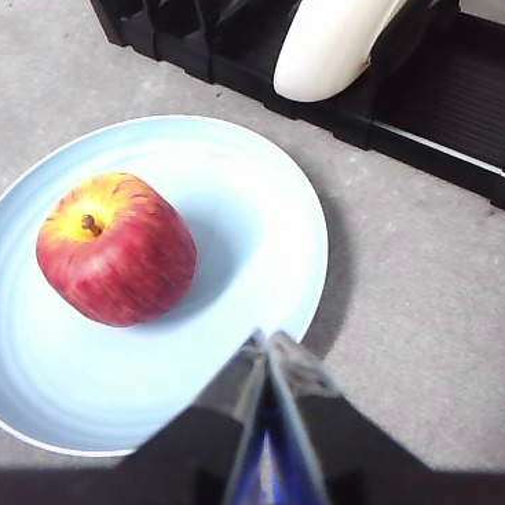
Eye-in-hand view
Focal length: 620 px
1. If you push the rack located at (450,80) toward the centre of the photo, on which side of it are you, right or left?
right
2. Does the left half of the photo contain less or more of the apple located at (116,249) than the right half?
more
